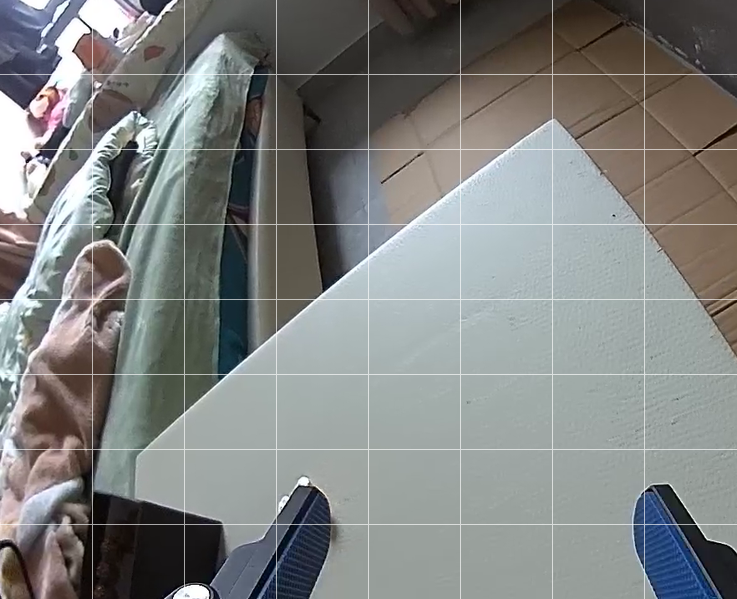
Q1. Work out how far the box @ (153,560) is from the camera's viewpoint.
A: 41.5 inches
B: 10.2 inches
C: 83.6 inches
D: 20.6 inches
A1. B

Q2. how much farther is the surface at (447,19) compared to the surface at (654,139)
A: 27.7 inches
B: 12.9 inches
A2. A

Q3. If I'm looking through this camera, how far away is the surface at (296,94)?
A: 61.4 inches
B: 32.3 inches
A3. A

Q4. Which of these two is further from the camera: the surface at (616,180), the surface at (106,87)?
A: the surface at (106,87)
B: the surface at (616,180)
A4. A

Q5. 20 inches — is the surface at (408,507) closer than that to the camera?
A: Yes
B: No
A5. A

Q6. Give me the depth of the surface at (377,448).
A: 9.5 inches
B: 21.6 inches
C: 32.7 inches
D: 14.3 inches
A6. A

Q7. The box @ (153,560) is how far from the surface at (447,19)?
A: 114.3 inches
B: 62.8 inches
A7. B

